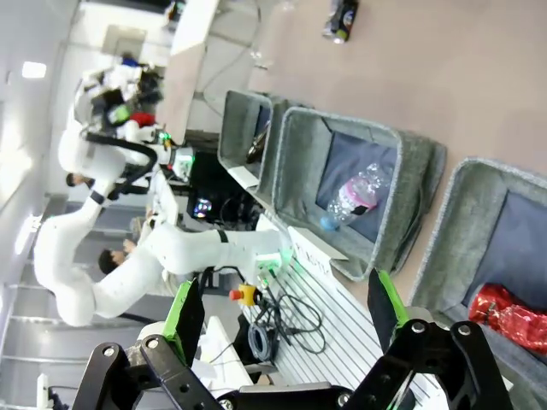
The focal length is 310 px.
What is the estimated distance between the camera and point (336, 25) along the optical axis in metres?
0.564

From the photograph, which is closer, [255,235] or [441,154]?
[441,154]

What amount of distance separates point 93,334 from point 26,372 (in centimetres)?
93.3

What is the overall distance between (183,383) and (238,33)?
2.115 metres

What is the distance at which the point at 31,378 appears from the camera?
1.901m

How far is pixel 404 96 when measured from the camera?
468mm

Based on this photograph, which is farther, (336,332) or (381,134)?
(336,332)

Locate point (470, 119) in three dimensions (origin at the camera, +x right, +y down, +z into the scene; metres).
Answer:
(0.278, -0.129, 0.366)

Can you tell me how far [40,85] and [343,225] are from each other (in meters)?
5.080

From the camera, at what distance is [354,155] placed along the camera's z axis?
1.848ft

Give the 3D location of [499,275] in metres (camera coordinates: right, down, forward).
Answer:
(0.287, 0.082, 0.317)

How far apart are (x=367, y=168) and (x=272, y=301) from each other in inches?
24.95

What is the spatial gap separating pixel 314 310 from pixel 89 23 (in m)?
5.973

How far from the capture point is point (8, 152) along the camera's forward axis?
273.6 cm

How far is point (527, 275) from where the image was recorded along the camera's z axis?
0.282 meters

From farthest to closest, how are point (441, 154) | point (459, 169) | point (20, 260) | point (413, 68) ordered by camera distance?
1. point (20, 260)
2. point (413, 68)
3. point (441, 154)
4. point (459, 169)

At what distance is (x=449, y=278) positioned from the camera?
36.5 cm

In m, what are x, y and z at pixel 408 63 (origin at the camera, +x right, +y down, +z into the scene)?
(0.231, -0.252, 0.458)

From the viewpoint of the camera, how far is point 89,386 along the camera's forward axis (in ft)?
0.245

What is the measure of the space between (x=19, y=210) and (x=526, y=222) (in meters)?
4.812

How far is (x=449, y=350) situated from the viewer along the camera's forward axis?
0.286 feet

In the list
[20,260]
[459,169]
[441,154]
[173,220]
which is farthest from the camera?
[20,260]

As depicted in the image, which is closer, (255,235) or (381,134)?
(381,134)
